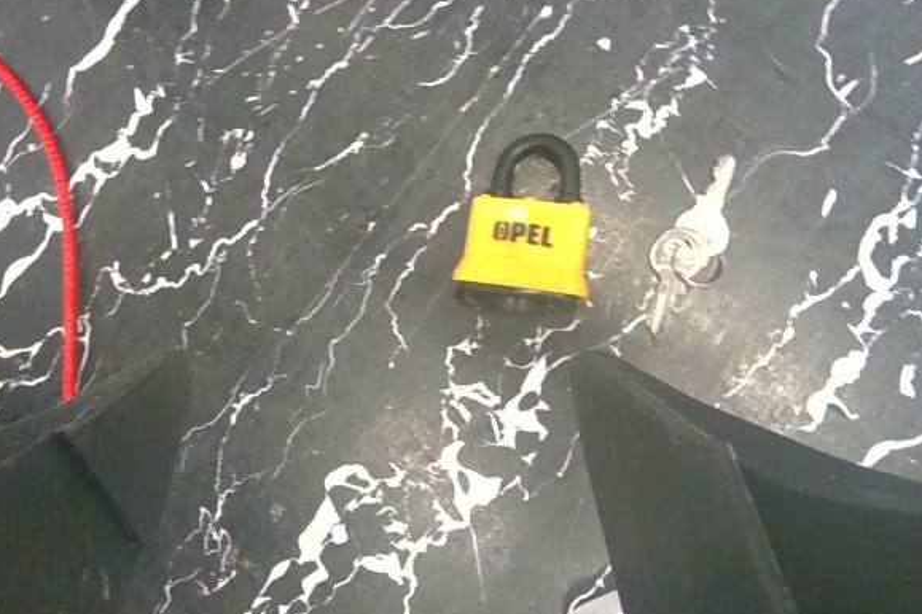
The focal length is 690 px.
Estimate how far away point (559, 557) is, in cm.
27.3
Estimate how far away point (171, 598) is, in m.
0.32
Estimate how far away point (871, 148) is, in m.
0.25
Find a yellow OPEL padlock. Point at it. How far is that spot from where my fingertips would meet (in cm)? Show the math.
Where the fingertips would meet: pixel (381, 364), depth ≈ 14.9 cm
Yellow OPEL padlock: pixel (521, 268), depth ≈ 24.9 cm
Forward = object depth - fingertip depth = 24.9 - 14.9 = 10.0 cm
Right of the fingertips ≈ 4.9 cm
Down from the fingertips ≈ -2.2 cm
Straight-line distance = √(forward² + right² + down²) = √(10.0² + 4.9² + (-2.2)²) = 11.4 cm
